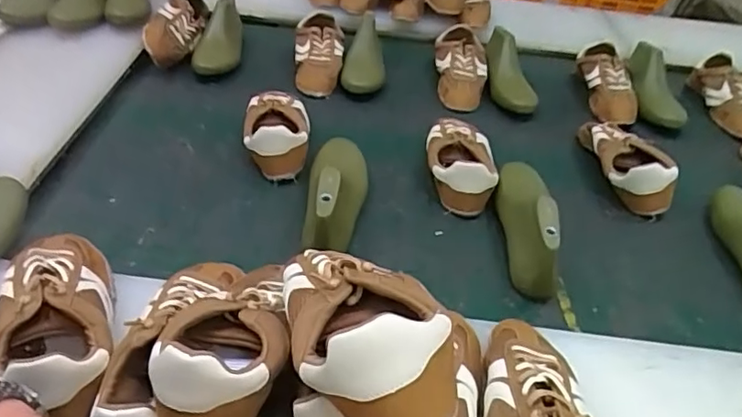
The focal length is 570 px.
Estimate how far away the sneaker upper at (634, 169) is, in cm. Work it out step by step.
Edge pixels: (590, 121), (657, 216)
Real span ≈ 19.3 cm
Apparent span = √((657 - 590)² + (216 - 121)²) = 116 px
Depth = focal length · real span / apparent span = 570 · 19.3 / 116 = 94.8 cm
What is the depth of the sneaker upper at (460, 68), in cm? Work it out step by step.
Edge pixels: (456, 24), (466, 113)
Real span ≈ 18.1 cm
Apparent span = √((466 - 456)² + (113 - 24)²) = 90 px
Depth = focal length · real span / apparent span = 570 · 18.1 / 90 = 114.6 cm
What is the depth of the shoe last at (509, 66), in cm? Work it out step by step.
Edge pixels: (494, 27), (529, 115)
Real span ≈ 19.1 cm
Apparent span = √((529 - 494)² + (115 - 27)²) = 95 px
Depth = focal length · real span / apparent span = 570 · 19.1 / 95 = 114.6 cm
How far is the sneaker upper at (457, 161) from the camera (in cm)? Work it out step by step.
Edge pixels: (445, 117), (475, 217)
Real span ≈ 16.4 cm
Apparent span = √((475 - 445)² + (217 - 117)²) = 104 px
Depth = focal length · real span / apparent span = 570 · 16.4 / 104 = 89.9 cm
